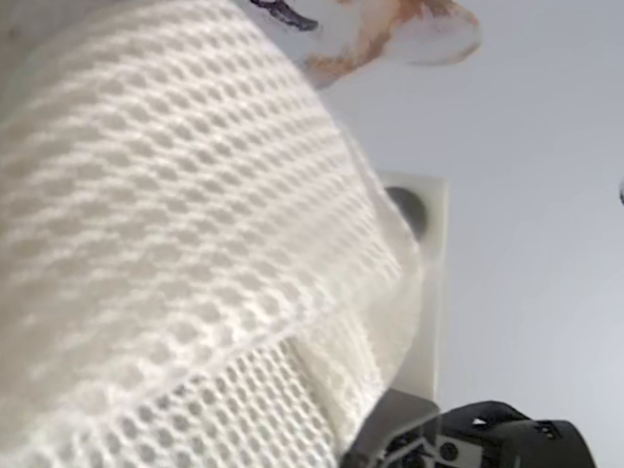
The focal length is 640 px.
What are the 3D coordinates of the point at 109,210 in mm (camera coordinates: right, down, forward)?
(-26, -3, 79)

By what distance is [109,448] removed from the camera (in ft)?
0.245

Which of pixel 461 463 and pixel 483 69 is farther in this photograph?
pixel 483 69

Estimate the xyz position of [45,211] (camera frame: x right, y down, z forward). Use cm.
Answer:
(-3.3, -0.3, 7.3)

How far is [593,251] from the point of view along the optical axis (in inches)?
25.38

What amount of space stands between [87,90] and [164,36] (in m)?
0.017

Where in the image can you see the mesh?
(73, 255)

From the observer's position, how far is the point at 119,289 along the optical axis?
0.252ft

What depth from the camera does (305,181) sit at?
112 mm

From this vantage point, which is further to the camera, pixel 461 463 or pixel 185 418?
pixel 461 463

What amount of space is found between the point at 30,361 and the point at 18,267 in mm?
11

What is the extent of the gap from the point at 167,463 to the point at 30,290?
2.8 centimetres

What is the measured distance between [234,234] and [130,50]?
1.12 inches

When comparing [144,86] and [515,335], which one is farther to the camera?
[515,335]

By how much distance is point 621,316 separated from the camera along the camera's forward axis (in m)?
0.647

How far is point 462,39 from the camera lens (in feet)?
2.083

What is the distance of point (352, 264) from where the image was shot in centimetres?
11.6

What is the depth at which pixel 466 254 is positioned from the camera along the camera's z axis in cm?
64.7
